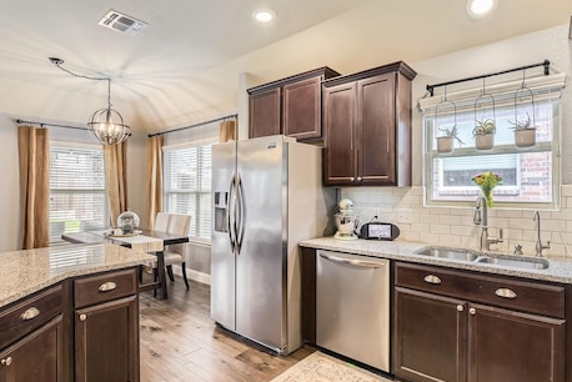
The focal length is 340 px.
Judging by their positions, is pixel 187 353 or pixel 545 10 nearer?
pixel 545 10

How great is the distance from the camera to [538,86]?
2401 millimetres

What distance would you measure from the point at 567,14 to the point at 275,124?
2334 mm

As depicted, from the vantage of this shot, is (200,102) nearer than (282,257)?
No

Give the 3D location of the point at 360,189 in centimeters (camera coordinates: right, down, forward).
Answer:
(72, -2, 329)

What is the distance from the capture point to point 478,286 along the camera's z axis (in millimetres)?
2025

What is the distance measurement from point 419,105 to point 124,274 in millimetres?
2622

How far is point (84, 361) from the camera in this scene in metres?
1.85

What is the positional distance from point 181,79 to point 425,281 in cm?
355

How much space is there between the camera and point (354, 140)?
293cm

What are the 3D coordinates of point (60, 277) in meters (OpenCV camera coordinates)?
(-1.17, 0.45, 1.73)

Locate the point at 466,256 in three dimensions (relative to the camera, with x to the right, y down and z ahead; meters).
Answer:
(1.38, 0.50, 2.58)

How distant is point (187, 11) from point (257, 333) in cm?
272

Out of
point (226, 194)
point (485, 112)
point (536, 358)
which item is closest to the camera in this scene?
point (536, 358)

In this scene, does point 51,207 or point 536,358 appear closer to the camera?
point 536,358

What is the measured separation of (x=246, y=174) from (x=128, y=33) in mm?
1640

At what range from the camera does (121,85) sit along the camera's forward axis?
442 cm

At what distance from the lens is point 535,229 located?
7.90 ft

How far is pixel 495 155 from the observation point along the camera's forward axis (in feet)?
8.72

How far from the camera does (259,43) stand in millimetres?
3188

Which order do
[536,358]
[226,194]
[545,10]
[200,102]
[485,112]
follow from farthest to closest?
1. [200,102]
2. [226,194]
3. [485,112]
4. [545,10]
5. [536,358]

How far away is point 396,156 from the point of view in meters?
2.75

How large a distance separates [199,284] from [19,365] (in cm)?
347
